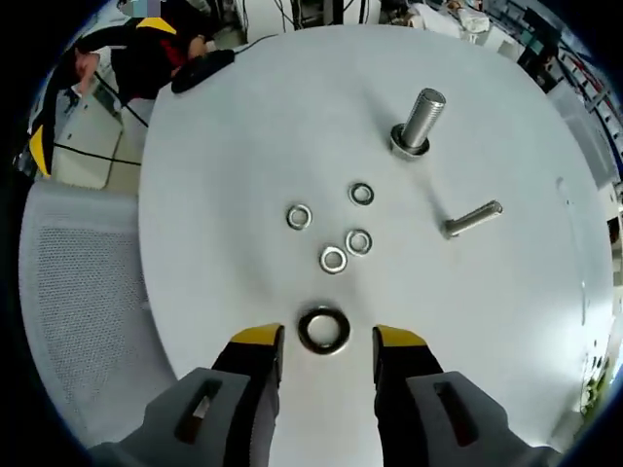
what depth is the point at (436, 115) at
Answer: 10.5 centimetres.
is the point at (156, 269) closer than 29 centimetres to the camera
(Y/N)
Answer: Y.
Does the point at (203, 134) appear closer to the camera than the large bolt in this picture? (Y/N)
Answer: N.
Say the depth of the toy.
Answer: Can't see any toy.
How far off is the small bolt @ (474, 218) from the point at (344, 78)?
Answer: 20.4 centimetres.
